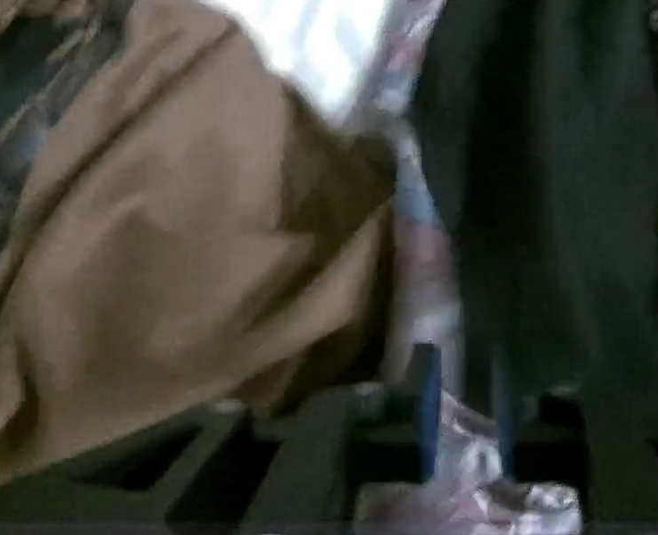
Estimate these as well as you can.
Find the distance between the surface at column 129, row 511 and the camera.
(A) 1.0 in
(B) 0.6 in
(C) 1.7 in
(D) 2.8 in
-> D
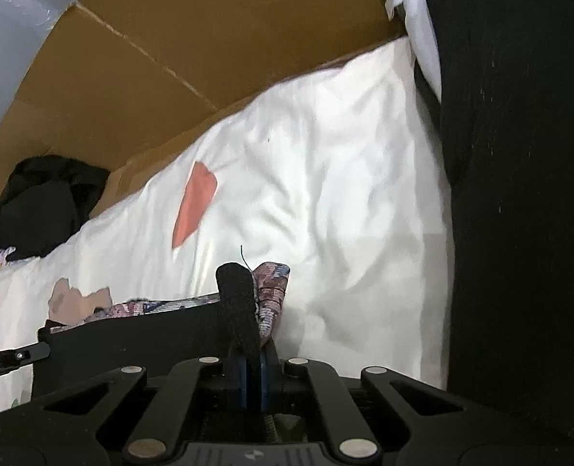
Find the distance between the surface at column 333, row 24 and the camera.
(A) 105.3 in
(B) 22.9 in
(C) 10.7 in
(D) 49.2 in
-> C
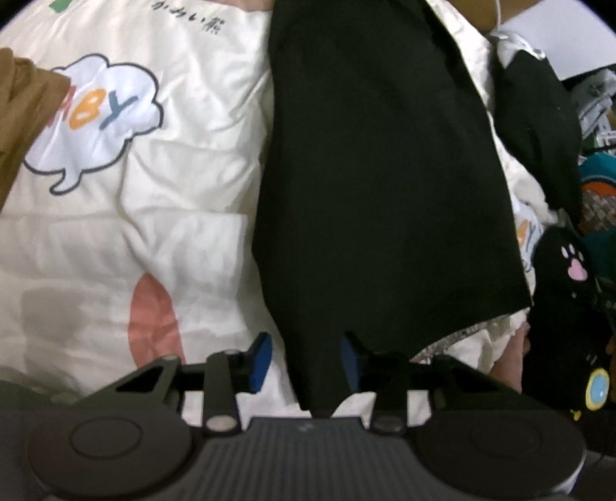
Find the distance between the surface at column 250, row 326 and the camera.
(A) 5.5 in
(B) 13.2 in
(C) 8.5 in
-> C
